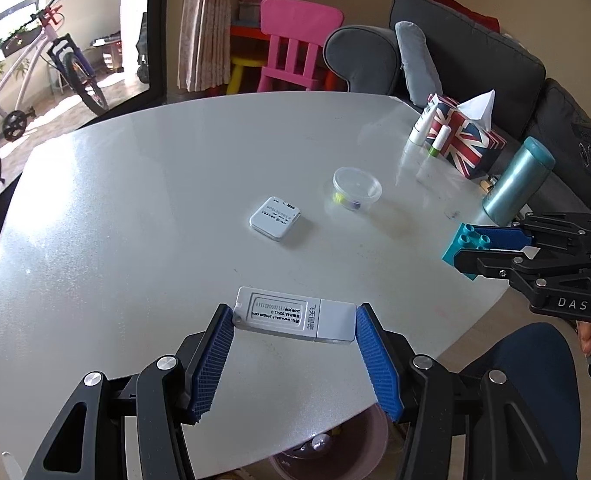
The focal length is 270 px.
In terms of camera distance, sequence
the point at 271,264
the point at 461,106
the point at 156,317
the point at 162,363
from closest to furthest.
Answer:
the point at 162,363 < the point at 156,317 < the point at 271,264 < the point at 461,106

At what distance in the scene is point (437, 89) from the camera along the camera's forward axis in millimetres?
591

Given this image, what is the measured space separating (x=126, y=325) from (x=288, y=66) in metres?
1.21

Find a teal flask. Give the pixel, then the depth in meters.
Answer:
(517,180), 0.301 meters

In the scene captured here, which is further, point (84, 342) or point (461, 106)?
point (461, 106)

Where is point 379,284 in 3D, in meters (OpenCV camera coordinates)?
(0.083, 0.044, 0.253)

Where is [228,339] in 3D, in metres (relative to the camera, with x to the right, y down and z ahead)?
(-0.028, 0.042, 0.104)

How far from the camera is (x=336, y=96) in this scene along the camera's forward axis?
53.8 cm

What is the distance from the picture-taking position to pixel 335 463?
0.40m

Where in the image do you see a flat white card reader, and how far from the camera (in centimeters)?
(275,218), 27.0 centimeters

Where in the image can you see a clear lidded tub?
(357,188)

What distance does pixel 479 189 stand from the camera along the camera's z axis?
0.42 m

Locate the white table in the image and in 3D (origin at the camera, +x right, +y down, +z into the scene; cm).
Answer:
(118, 212), at (-19.8, -3.2, 25.1)

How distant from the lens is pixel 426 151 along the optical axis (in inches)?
17.91

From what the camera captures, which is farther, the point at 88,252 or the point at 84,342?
the point at 88,252

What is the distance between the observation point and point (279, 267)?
9.71 inches

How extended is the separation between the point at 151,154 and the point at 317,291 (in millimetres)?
285

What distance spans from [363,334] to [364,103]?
22.86 inches

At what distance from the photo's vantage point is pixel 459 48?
29.62 inches

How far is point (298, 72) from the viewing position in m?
1.05

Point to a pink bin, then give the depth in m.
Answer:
(331, 450), 0.464 m

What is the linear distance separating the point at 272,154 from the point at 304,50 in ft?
3.17

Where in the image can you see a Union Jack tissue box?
(467, 138)
